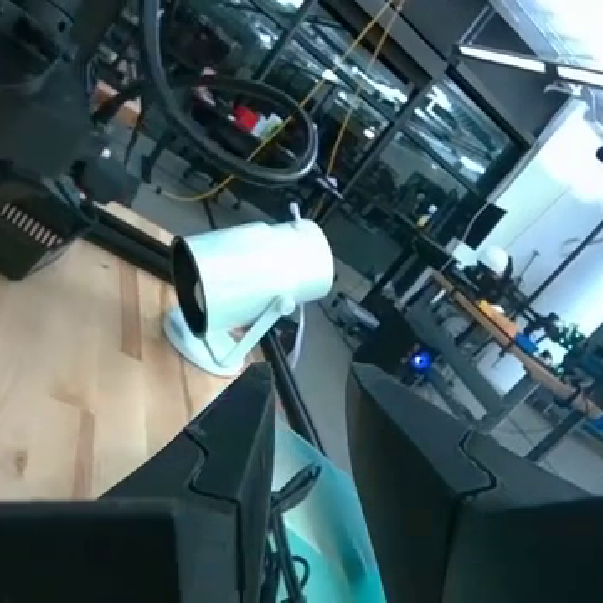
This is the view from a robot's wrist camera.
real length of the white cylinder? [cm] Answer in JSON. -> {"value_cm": 17.3}
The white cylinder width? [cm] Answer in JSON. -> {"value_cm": 9.1}
